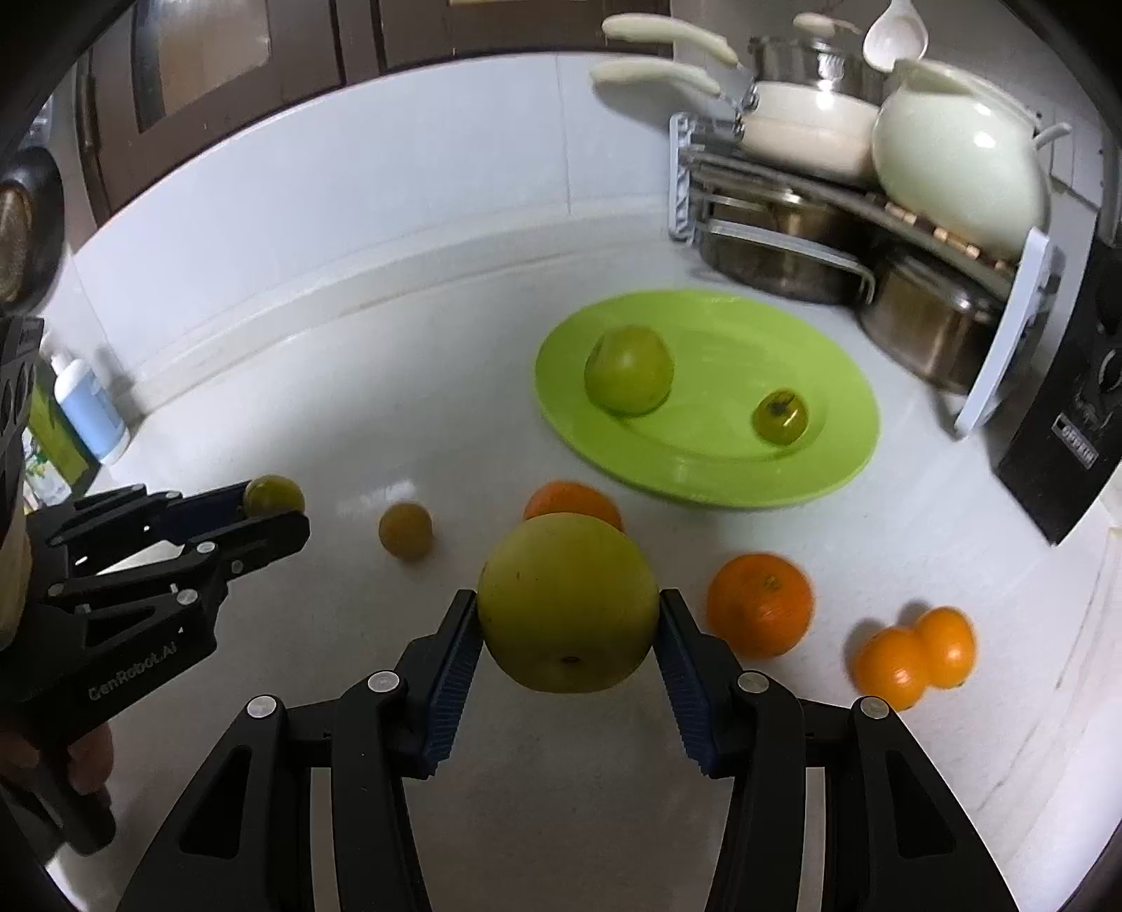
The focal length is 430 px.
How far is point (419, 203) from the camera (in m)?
0.357
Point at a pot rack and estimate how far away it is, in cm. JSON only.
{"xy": [707, 146], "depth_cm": 33.9}
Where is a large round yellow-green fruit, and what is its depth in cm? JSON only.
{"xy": [566, 602], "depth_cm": 9.5}
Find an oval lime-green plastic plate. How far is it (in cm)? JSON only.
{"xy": [734, 349], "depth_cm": 28.6}
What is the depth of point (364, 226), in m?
0.352
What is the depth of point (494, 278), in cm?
40.9
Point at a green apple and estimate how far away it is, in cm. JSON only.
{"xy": [629, 368], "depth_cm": 21.3}
